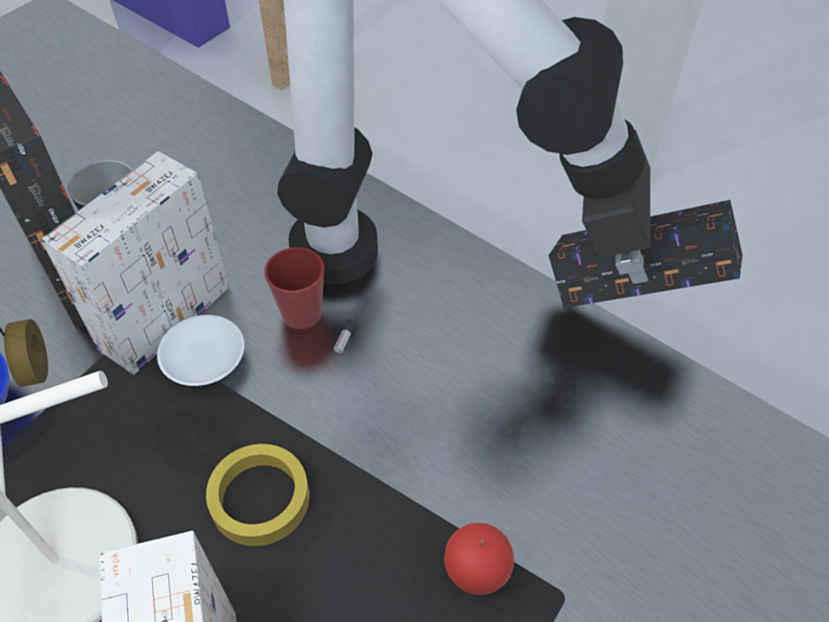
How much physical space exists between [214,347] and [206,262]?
9.7cm

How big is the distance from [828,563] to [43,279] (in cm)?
93.1

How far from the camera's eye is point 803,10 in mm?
2490

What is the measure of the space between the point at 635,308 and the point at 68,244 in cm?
128.4

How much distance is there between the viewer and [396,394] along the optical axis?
934 millimetres

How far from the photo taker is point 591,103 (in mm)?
715

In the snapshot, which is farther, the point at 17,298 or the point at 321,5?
the point at 17,298

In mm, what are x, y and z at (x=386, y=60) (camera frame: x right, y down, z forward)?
(-78, -698, 2341)

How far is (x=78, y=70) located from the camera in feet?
4.227

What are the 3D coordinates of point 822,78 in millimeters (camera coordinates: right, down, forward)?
(1112, -633, 2293)

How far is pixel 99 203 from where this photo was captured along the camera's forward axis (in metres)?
0.849

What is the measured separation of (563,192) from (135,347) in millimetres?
1323

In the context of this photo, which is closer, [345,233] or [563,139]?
[563,139]

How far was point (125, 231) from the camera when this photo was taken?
82.7cm

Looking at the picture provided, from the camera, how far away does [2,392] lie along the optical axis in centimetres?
88.2

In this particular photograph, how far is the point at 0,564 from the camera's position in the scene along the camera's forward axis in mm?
801

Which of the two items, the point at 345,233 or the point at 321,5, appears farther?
the point at 345,233
